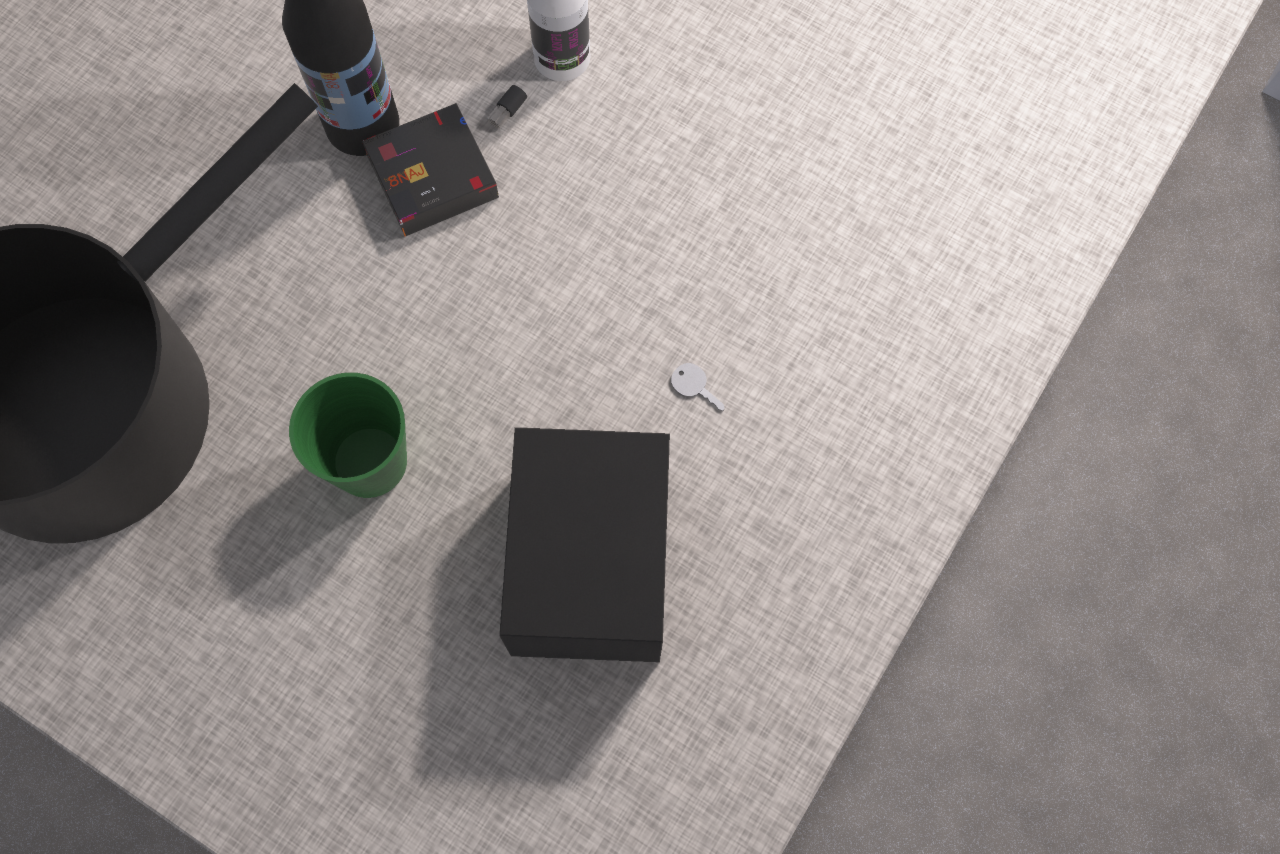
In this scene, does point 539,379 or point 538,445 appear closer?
point 538,445

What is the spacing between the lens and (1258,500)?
5.741 feet

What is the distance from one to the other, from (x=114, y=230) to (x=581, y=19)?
1.308 feet

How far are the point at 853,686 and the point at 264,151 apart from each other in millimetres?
550

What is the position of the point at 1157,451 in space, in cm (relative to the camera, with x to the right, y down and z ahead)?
(69.9, 3.3, 177.0)

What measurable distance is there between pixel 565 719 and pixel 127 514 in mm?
342

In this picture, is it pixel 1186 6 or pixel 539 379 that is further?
pixel 1186 6

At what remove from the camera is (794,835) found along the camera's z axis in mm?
1609

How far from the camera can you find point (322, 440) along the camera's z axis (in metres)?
0.936

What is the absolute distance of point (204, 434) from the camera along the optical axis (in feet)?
3.180

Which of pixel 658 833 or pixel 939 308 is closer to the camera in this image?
pixel 658 833

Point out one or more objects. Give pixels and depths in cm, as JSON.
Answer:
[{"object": "box", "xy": [431, 169], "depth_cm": 101.3}, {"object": "cup", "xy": [351, 434], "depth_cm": 96.8}]

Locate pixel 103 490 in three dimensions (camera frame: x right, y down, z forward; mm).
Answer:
(-358, 42, 874)

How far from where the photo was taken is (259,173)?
1040 mm

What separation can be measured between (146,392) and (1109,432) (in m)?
1.285

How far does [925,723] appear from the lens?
1.653 metres

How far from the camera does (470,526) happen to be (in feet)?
3.118

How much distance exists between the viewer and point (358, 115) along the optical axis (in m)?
0.992
